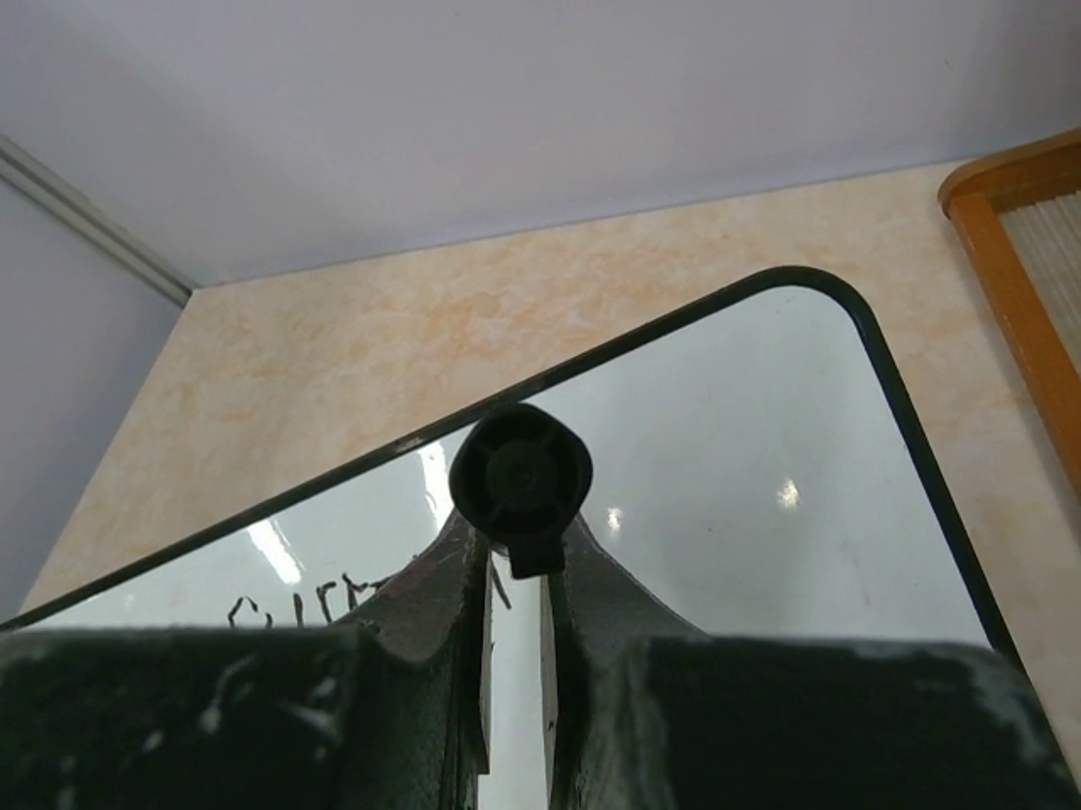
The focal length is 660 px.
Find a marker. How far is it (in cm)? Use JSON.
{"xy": [521, 476], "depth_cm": 8.6}
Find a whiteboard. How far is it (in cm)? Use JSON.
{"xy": [727, 439], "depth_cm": 20.3}
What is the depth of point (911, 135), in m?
0.450
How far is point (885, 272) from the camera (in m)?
0.425
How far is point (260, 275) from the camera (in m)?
0.771
